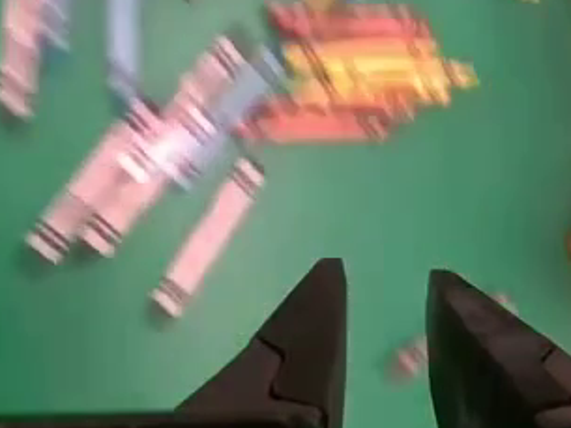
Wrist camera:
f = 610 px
**Question:** Relative to the camera, is the spot at (87, 404) nearer than the spot at (349, 189)?
**Answer:** Yes

**Question:** Is the spot at (113, 253) less than 6 inches out from the lens?
**Answer:** No

**Question:** How far does the spot at (367, 221) lie from the point of view of this shot? Answer in a sentence.
**Answer:** From the viewpoint of this photo, the spot at (367, 221) is 14.0 inches away.

